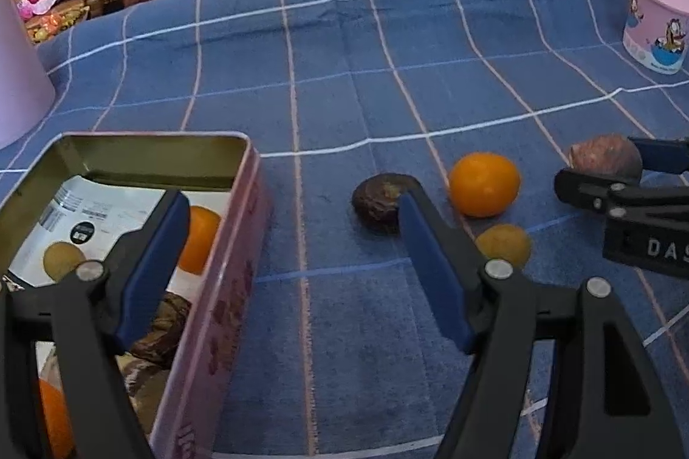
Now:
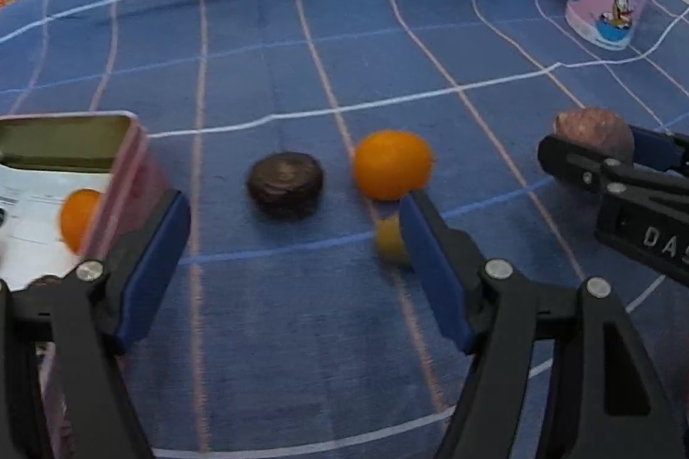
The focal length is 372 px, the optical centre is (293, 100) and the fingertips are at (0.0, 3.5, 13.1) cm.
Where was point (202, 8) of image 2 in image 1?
[287, 35]
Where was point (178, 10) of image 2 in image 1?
[261, 36]
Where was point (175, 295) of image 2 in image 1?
[284, 308]
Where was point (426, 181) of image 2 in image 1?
[514, 199]
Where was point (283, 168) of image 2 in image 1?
[388, 188]
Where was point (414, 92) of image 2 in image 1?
[494, 118]
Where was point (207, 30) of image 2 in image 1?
[293, 56]
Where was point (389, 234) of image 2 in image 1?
[487, 246]
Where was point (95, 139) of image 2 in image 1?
[191, 158]
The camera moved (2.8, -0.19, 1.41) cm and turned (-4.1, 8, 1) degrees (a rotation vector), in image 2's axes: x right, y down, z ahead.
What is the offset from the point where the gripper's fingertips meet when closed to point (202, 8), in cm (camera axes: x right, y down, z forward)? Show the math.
In image 1: (287, 35)
Lens distortion: too large to triangulate
Estimated depth ~ 32.8 cm
Right of the camera ~ -8.3 cm
Down from the camera ~ -8.4 cm
Offset = (right, down, depth) - fingertips = (-8.3, -8.4, 32.8) - (0.0, 3.5, 13.1) = (-8.3, -11.9, 19.7) cm
Is that point where the fingertips would close? no
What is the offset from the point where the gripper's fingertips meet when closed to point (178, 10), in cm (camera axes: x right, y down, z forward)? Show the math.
In image 1: (261, 36)
Lens distortion: too large to triangulate
Estimated depth ~ 32.8 cm
Right of the camera ~ -10.7 cm
Down from the camera ~ -8.4 cm
Offset = (right, down, depth) - fingertips = (-10.7, -8.4, 32.8) - (0.0, 3.5, 13.1) = (-10.7, -11.9, 19.7) cm
Is that point where the fingertips would close? no
